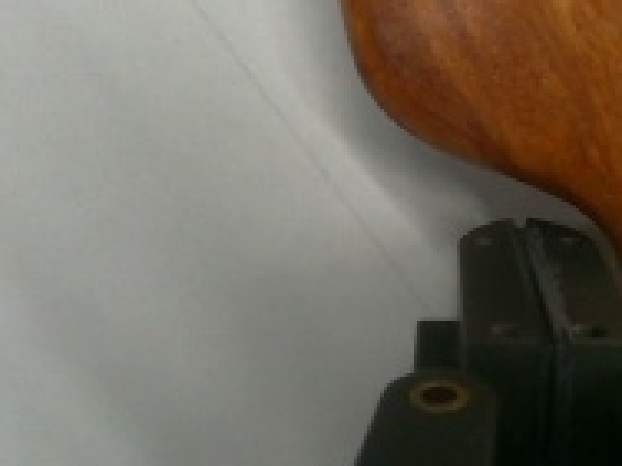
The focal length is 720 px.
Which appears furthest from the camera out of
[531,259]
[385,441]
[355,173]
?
[355,173]

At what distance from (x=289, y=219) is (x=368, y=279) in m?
0.017

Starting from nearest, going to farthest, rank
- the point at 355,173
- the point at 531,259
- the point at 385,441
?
the point at 385,441, the point at 531,259, the point at 355,173

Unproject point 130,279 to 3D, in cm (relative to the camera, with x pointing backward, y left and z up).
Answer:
(-13.0, 2.9, -0.8)

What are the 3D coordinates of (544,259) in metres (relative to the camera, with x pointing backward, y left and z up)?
(-0.084, -0.028, -0.003)

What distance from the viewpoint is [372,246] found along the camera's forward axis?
4.68 inches

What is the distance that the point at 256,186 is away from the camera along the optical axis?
0.410 feet

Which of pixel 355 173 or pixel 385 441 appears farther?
pixel 355 173

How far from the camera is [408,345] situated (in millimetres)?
115

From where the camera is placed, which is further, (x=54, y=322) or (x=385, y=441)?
(x=54, y=322)

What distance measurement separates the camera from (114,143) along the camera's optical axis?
0.436 ft

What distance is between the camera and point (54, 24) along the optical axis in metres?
0.138

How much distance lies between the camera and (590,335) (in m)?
0.070

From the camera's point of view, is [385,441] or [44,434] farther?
[44,434]

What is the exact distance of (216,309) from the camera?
0.410ft

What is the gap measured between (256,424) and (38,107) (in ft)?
0.221

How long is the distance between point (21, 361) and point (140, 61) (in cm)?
5.5

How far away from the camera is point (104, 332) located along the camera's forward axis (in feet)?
0.427

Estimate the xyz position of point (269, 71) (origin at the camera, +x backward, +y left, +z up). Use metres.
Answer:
(-0.126, 0.006, 0.027)

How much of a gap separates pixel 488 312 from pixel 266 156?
5.9cm

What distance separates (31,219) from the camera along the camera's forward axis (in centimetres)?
13.6

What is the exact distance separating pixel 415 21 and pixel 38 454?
0.326ft
